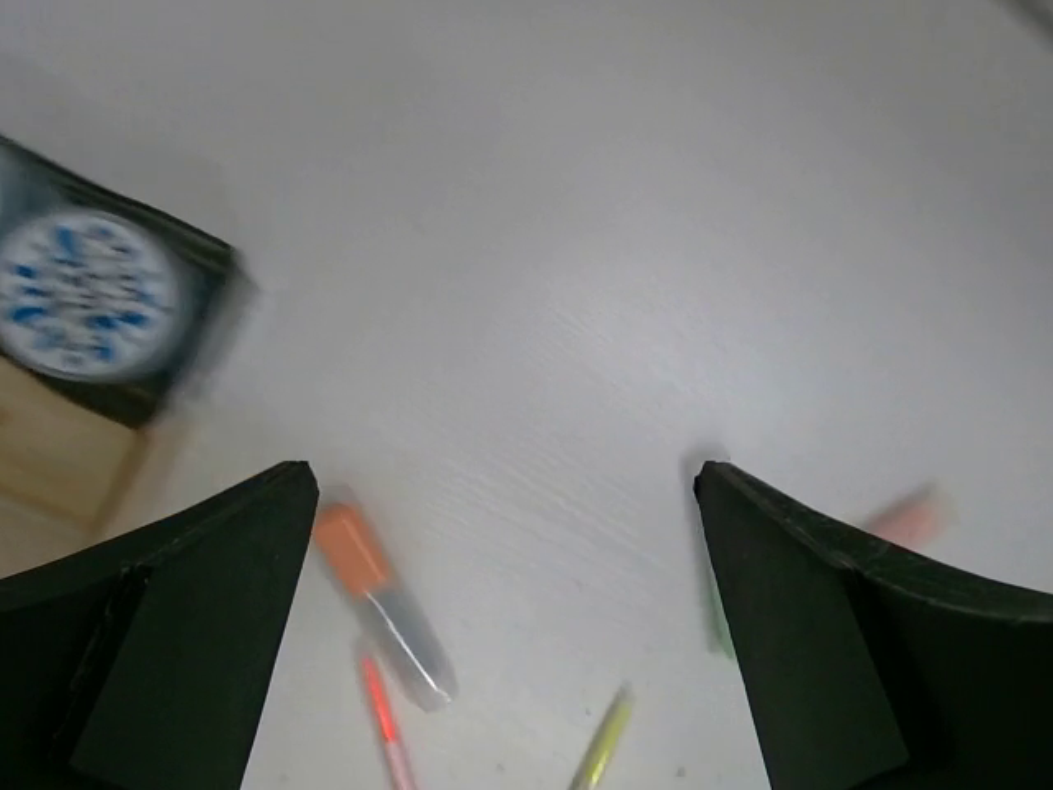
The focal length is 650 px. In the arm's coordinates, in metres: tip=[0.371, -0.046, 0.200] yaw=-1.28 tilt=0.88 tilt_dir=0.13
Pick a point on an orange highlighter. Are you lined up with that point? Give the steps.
Orange highlighter: pixel (397, 626)
Spot straight below the gripper: (452, 425)
Error right in the picture ~ -0.030 m
Error up in the picture ~ -0.105 m
Picture right, in the arm's axes = (cos(yaw), sin(yaw)) = (cos(-1.28), sin(-1.28)) = (0.287, -0.958)
Picture up, in the arm's axes = (-sin(yaw), cos(yaw)) = (0.958, 0.287)
Move = error right * picture right + error up * picture up = -0.030 * (0.287, -0.958) + (-0.105) * (0.958, 0.287) = (-0.109, -0.001) m
Goal = tip + move = (0.371, -0.046) + (-0.109, -0.001) = (0.262, -0.047) m
Distance to move = sqrt((-0.109)**2 + (-0.001)**2) = 0.109 m
Lined up (within 0.02 m)? 0.109 >= 0.02, so no
